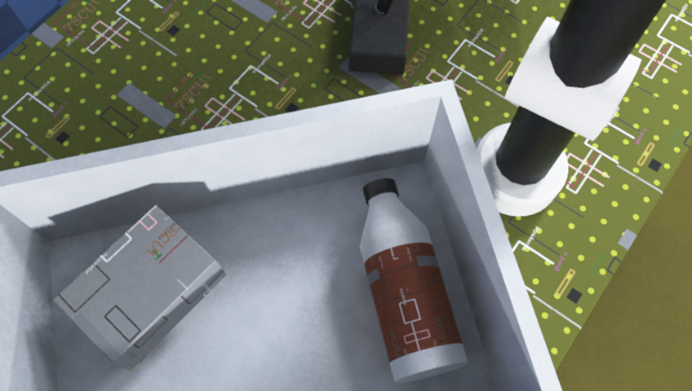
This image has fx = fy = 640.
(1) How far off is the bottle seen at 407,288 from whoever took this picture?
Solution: 19.8 inches from the camera.
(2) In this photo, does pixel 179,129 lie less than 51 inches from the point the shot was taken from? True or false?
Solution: true
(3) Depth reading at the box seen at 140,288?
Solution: Roughly 19.0 inches from the viewpoint.
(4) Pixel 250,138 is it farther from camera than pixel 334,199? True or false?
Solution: false
